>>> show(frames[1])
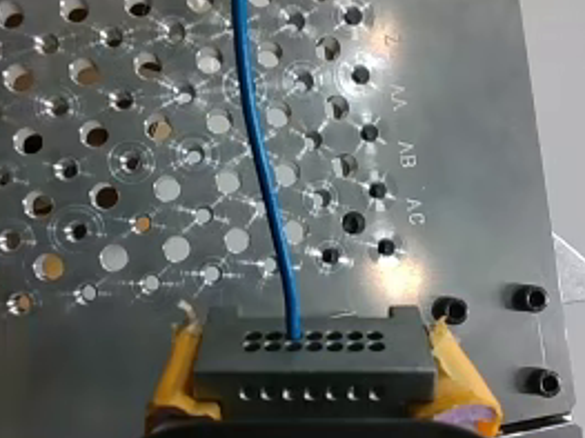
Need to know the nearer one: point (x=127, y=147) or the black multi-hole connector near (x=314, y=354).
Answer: The black multi-hole connector near (x=314, y=354).
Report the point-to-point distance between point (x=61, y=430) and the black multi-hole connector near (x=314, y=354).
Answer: Roughly 130mm.
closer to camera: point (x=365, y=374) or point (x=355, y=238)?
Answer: Point (x=365, y=374).
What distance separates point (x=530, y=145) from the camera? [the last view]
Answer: Roughly 241mm.
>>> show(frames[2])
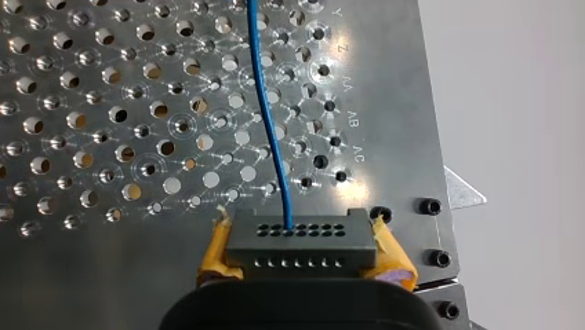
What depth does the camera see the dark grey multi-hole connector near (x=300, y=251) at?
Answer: Roughly 112mm.
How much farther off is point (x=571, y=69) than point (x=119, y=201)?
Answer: Roughly 67mm.
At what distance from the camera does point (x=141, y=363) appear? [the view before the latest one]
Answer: Roughly 216mm.
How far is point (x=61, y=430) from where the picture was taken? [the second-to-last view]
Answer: Roughly 211mm.
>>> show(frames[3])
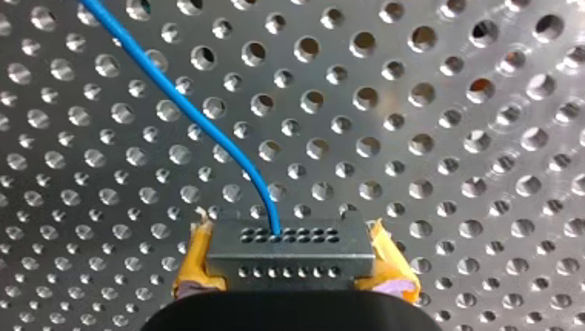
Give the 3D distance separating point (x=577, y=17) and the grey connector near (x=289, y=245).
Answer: Roughly 123mm.
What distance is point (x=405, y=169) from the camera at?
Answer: Roughly 189mm.
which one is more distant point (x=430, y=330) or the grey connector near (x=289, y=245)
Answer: The grey connector near (x=289, y=245).
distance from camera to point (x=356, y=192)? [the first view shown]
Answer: Roughly 230mm.
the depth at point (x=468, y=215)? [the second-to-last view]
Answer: Roughly 265mm.
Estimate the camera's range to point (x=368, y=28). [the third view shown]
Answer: Roughly 165mm.
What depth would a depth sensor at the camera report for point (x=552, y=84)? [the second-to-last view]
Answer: Roughly 276mm.
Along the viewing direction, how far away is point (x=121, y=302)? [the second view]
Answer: Roughly 211mm.
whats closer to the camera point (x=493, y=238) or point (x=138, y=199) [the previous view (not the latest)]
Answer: Point (x=138, y=199).
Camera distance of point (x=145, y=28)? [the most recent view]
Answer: Roughly 175mm.
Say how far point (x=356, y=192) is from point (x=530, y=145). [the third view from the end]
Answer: Roughly 66mm.
